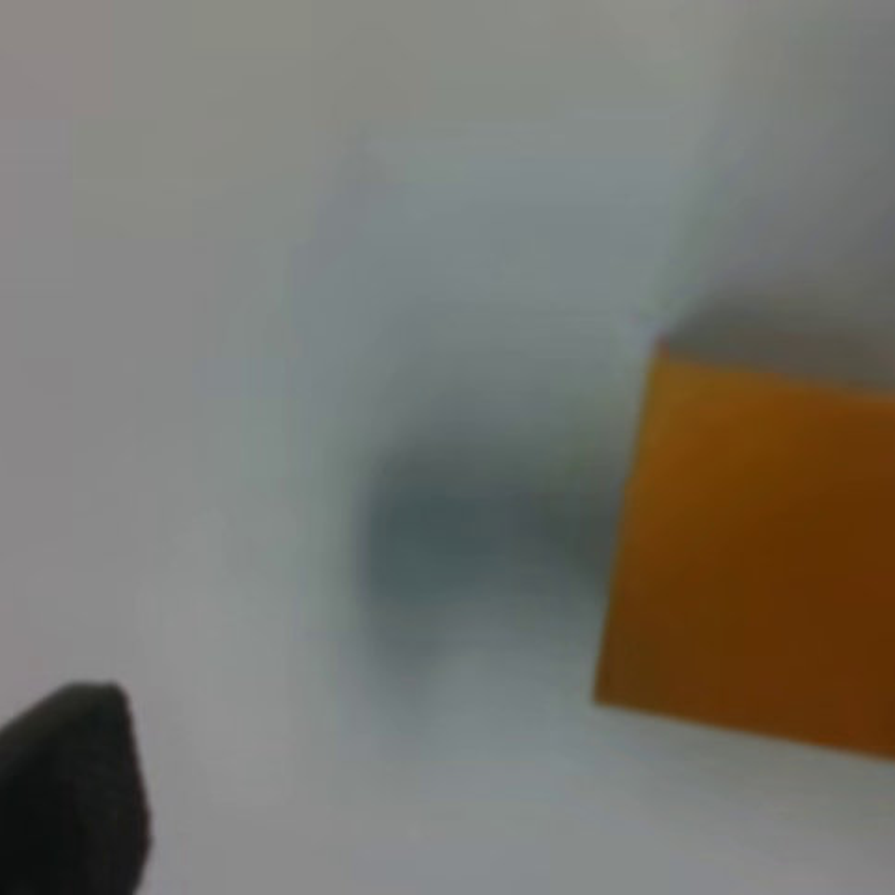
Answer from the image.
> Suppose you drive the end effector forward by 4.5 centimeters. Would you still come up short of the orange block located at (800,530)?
no
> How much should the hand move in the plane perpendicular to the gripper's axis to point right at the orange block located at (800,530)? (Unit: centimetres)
2.7 centimeters to the right / 1.4 centimeters up
